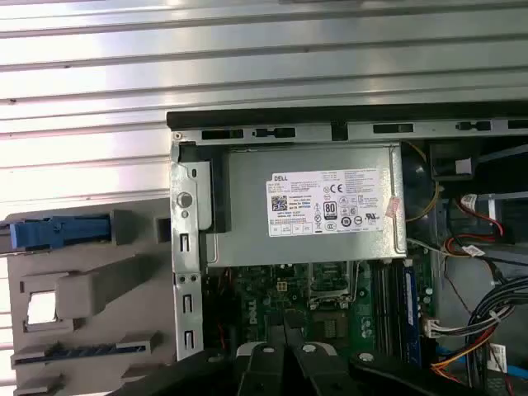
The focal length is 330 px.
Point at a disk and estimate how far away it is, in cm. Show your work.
Position in the image: (60, 233)
Endpoints: (58, 216), (62, 247)
Size in pixels = √((62 − 58)² + (247 − 216)²) = 31 px
True size ≈ 2.4 cm
Depth = focal length × true size ÷ size in pixels = 330 × 2.4 ÷ 31 = 25.5 cm
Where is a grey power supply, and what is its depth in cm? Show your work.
Position in the image: (310, 206)
Endpoints: (229, 206), (402, 199)
Size in pixels = √((402 − 229)² + (206 − 199)²) = 173 px
True size ≈ 11.7 cm
Depth = focal length × true size ÷ size in pixels = 330 × 11.7 ÷ 173 = 22.3 cm
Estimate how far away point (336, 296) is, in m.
0.353
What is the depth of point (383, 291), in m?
0.355
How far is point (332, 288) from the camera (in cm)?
35.6
